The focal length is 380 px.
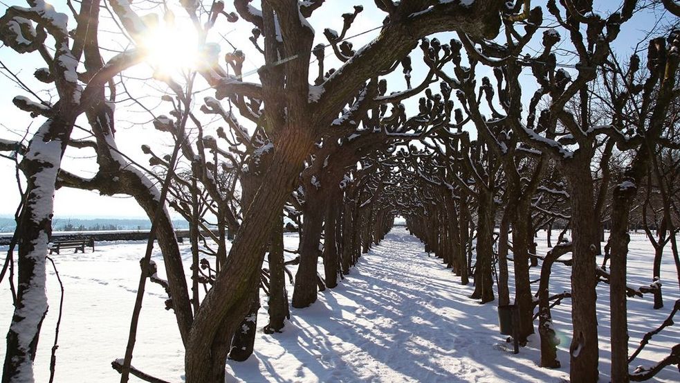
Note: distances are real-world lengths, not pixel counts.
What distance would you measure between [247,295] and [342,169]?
5783mm

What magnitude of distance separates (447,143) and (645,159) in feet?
21.9

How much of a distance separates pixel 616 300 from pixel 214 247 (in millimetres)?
30430

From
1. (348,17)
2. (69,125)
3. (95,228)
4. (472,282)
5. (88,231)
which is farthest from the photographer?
(95,228)

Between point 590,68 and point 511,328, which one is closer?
point 590,68

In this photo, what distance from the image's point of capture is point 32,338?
231cm

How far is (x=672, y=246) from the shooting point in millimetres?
2781

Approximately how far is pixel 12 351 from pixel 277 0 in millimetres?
2935

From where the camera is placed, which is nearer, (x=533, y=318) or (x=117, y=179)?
(x=117, y=179)

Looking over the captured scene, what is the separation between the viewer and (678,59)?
312 cm

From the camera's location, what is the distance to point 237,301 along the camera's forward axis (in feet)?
10.5

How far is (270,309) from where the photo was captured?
6.69 m

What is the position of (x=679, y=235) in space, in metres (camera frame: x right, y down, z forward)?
(31.71, 4.07, 35.31)

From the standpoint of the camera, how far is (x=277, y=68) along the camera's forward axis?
3.32 metres

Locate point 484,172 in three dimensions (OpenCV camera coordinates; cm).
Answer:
(358, -46, 937)

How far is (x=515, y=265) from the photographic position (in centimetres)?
576

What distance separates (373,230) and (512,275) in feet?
68.7

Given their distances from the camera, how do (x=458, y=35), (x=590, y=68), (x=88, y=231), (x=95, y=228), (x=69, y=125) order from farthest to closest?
(x=95, y=228)
(x=88, y=231)
(x=458, y=35)
(x=590, y=68)
(x=69, y=125)

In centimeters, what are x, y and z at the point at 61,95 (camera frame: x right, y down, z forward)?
(-197, -68, 269)

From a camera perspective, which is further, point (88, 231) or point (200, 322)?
point (88, 231)

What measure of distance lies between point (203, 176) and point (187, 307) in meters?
1.56

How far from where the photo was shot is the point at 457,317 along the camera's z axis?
25.7 ft

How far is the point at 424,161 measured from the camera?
47.6 feet
